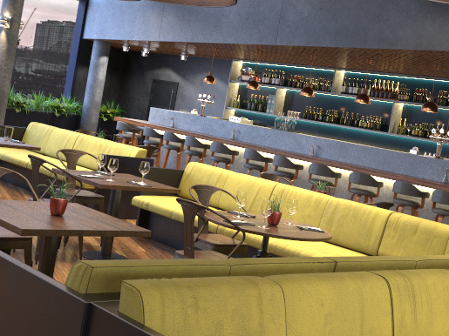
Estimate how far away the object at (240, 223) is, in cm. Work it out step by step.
Edge pixels: (231, 221), (255, 225)
Physical span ≈ 18.3 cm
Span in pixels = sqrt((255 - 231)^2 + (225 - 221)^2) = 24 px
Focal length ≈ 770 px
Distance = focal length * physical span / span in pixels = 770 * 18.3 / 24 = 587.1 cm
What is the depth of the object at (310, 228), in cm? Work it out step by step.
Edge pixels: (294, 226), (322, 230)
Physical span ≈ 22.7 cm
Span in pixels = sqrt((322 - 294)^2 + (230 - 226)^2) = 28 px
Distance = focal length * physical span / span in pixels = 770 * 22.7 / 28 = 624.2 cm
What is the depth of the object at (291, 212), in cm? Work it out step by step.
Edge pixels: (291, 199), (291, 223)
Physical span ≈ 19.3 cm
Span in pixels = 223 - 199 = 24 px
Distance = focal length * physical span / span in pixels = 770 * 19.3 / 24 = 619.2 cm
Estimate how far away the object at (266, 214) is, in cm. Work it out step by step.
Edge pixels: (262, 198), (268, 227)
Physical span ≈ 22.4 cm
Span in pixels = sqrt((268 - 262)^2 + (227 - 198)^2) = 30 px
Distance = focal length * physical span / span in pixels = 770 * 22.4 / 30 = 574.9 cm
